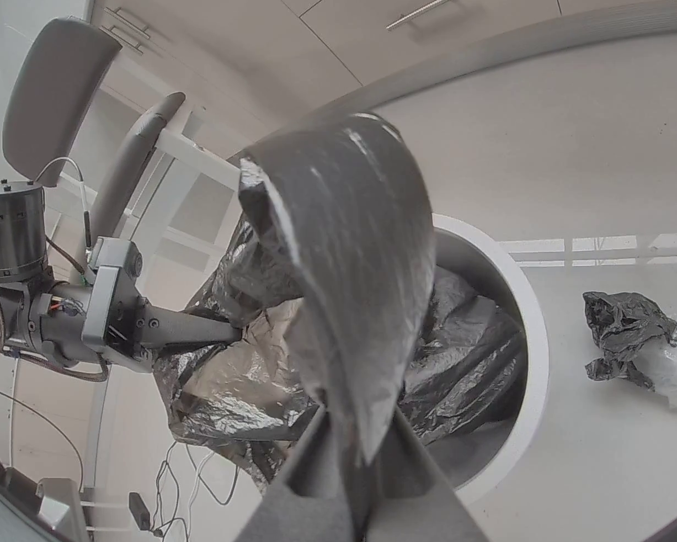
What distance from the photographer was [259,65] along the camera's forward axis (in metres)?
0.59

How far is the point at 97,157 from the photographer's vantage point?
2.557 feet

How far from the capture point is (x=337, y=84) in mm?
609

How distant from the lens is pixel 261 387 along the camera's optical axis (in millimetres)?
165

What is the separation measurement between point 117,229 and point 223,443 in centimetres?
32.2

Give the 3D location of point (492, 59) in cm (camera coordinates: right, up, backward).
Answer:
(33.4, 45.1, -46.5)

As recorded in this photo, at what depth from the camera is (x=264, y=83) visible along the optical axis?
65.0cm

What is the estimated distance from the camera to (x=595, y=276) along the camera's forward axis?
29.4 centimetres

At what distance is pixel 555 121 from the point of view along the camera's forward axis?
0.37 m

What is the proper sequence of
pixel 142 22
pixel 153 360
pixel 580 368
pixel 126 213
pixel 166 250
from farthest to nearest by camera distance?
pixel 166 250 → pixel 142 22 → pixel 126 213 → pixel 580 368 → pixel 153 360

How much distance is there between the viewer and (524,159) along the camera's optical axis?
400 mm

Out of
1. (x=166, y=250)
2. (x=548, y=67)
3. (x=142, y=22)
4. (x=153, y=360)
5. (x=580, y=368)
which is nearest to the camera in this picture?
(x=153, y=360)

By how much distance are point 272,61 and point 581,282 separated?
0.76m

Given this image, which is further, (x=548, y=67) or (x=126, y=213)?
(x=548, y=67)

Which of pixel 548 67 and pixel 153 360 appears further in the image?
pixel 548 67

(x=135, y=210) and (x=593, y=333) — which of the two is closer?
(x=593, y=333)

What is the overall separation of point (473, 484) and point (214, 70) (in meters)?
0.92

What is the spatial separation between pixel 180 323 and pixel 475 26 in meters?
0.62

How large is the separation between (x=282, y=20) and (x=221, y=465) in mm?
1093

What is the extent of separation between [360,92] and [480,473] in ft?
2.57

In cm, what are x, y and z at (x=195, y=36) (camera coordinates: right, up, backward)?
(-36.3, 55.8, -51.6)

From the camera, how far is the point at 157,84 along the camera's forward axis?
491 mm

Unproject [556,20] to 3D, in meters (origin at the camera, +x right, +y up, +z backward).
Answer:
(0.381, 0.427, -0.297)
